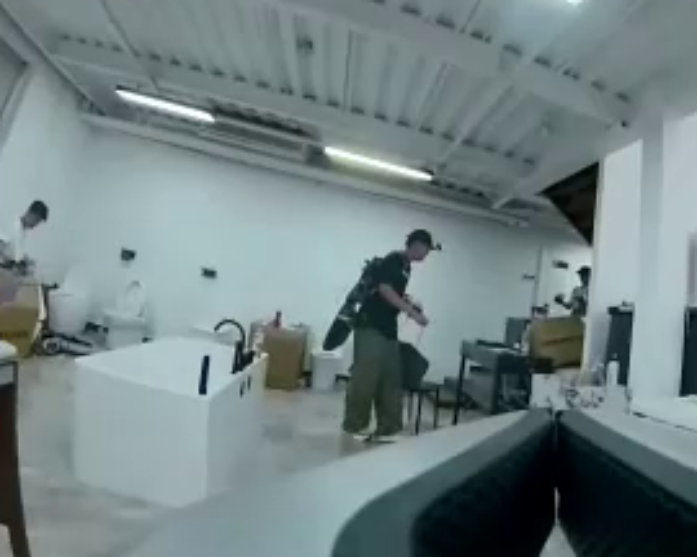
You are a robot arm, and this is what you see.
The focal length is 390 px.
Camera distance of the person near (380, 339) in metres? Round it.

3.1 meters.

Which is more close to camera, the spot at (256, 207) or the spot at (659, 94)?

The spot at (659, 94).

Q: distance between the spot at (473, 215) and the person near (380, 339) in metres? Round it.

2.5 meters.

Now determine: the spot at (644, 364) or the spot at (473, 215), which is farther from the camera?

The spot at (473, 215).

distance camera the spot at (486, 186)
Give it in metres. Round it.

4.5 meters.

How far does the camera sit from the spot at (649, 52) in metres? Round it.

1.6 meters.

Tell me how far into the scene the spot at (566, 37) sits, measured from the camera. Give it in metres. Round it.

1.8 meters.

how far the spot at (659, 94) from the spot at (566, 37)
Give it in metres. Round it.

0.8 meters.

